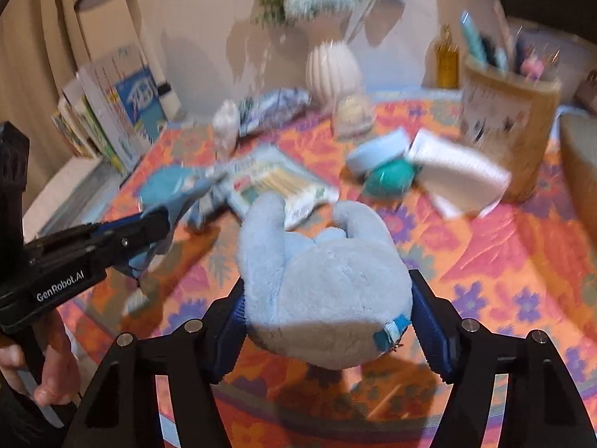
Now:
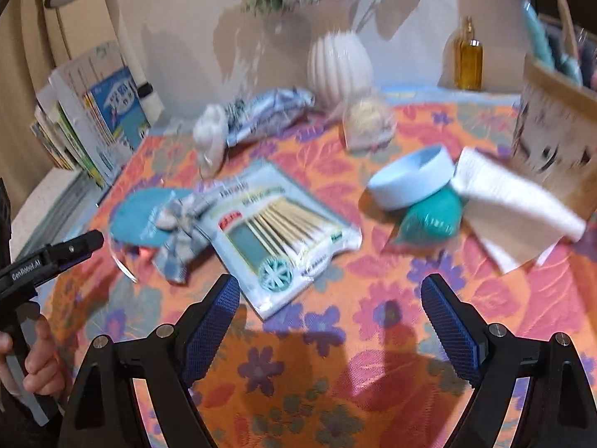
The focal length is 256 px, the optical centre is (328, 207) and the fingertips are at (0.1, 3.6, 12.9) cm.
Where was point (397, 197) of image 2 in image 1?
[362, 163]
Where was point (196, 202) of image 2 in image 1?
[216, 172]
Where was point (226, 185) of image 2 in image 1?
[239, 161]
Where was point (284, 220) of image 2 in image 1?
[282, 181]
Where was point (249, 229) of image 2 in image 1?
[256, 189]
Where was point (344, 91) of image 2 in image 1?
[335, 91]
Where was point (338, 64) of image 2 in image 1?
[330, 68]
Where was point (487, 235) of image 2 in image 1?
[436, 193]
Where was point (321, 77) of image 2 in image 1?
[317, 79]
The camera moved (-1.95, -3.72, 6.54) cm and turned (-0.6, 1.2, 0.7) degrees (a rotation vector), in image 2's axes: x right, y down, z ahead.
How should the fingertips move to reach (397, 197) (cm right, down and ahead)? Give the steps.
Match in image 1: (362, 163)
Lens distortion: small
With the camera's turn undone = (362, 163) rotated by (0.6, -1.2, -0.7) degrees = (356, 160)
Disparity in x = 356 - 397 = -41 px
Pixels from centre = 356 - 328 = 28 px
Depth = (focal length * move right - pixels from centre * move ahead) / disparity = (256 * (-1.95) - 28 * 6.54) / (-41) = (-499.2 - 183.12) / (-41) = -682.32 / (-41) = 16.6 cm
Right of the camera = (x - centre x) * depth / focal length = (397 - 328) * 16.6 / 256 = 4.5 cm
Down from the camera = (y - centre y) * depth / focal length = (197 - 207) * 16.6 / 256 = -0.6 cm
Offset = (right, down, depth) - fingertips = (4.5, -0.6, 16.6) - (0.1, 3.6, 12.9) = (4.4, -4.2, 3.7) cm
Is that point where the fingertips would close? no
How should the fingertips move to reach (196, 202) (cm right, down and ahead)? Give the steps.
Match in image 1: (216, 172)
Lens distortion: too large to triangulate
Depth by eye: about 19.7 cm
Right of the camera: about -11.2 cm
Down from the camera: about -0.4 cm
Offset = (right, down, depth) - fingertips = (-11.2, -0.4, 19.7) - (0.1, 3.6, 12.9) = (-11.3, -4.0, 6.8) cm
Is that point where the fingertips would close? no
